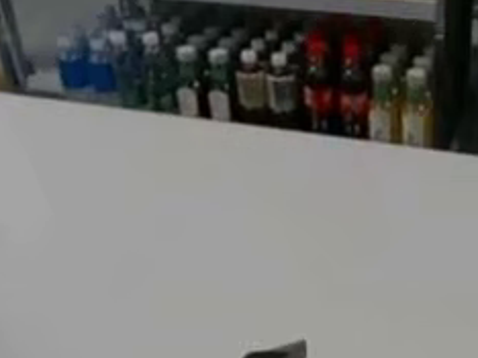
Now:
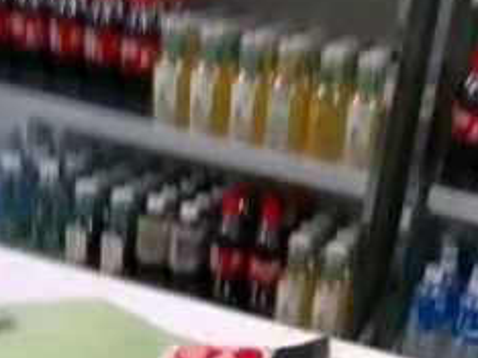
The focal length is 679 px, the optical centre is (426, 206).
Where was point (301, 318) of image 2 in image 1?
[393, 139]
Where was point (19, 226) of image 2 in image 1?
[137, 93]
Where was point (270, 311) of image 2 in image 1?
[366, 138]
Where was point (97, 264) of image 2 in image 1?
[210, 118]
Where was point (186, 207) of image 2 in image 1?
[276, 55]
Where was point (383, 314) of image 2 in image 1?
[465, 127]
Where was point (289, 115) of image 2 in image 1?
out of view
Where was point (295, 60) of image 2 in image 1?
out of view
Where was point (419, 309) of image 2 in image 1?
out of view
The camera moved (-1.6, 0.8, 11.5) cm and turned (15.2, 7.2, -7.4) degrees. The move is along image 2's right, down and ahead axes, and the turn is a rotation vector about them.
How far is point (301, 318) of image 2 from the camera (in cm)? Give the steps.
In image 1: (393, 139)
Lens distortion: small
Corrected for the turn = (393, 139) rotated by (-15.2, -7.2, 7.4) degrees = (303, 311)
Disparity in y = 311 - 318 = -7 px, too small to triangulate
Depth by eye ≈ 126.9 cm
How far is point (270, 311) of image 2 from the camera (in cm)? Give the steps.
In image 1: (366, 138)
Lens distortion: small
Corrected for the turn = (366, 138) rotated by (-15.2, -7.2, 7.4) degrees = (275, 306)
Disparity in x = 275 - 270 = 5 px, too small to triangulate
Depth by eye ≈ 129.1 cm
